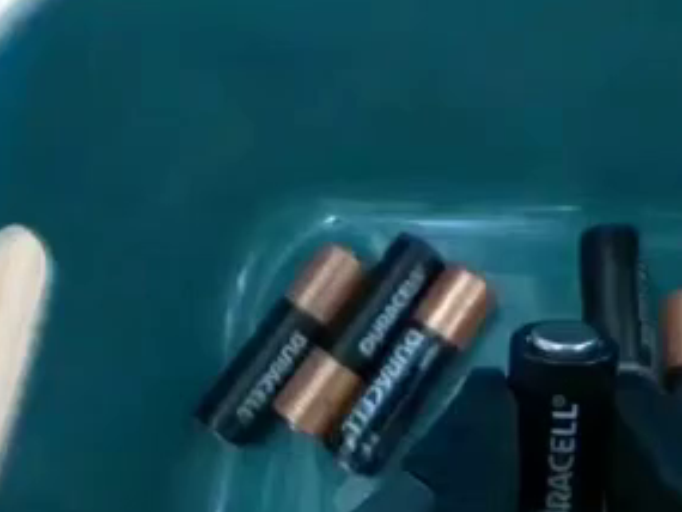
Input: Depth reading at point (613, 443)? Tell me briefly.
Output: 3 inches, roughly.
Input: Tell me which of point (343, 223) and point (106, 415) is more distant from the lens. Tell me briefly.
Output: Point (343, 223) sits farther back.
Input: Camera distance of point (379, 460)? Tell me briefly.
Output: It's roughly 6 inches from the lens.
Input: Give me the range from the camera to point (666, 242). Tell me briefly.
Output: Its depth is about 7 inches.
